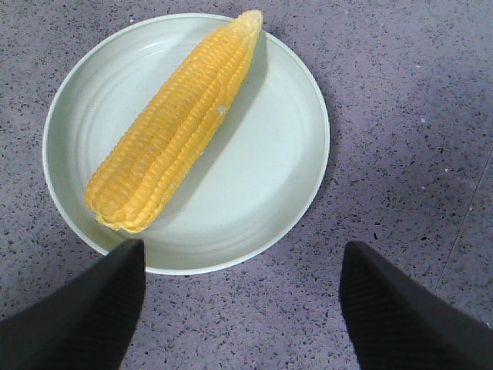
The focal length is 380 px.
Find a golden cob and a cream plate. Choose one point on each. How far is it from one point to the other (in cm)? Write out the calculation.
Golden cob: at (131, 188), depth ~ 22.5 cm
Cream plate: at (250, 186), depth ~ 27.2 cm
Gap in the image plane ~ 7.1 cm
Depth gap = 27.2 - 22.5 = 4.7 cm
Straight-line distance = sqrt(gap in the image plane**2 + depth gap**2) = sqrt(7.1**2 + 4.7**2) = 8.5 cm
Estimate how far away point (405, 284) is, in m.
0.090
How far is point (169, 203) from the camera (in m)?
0.267
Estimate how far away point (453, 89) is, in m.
0.308
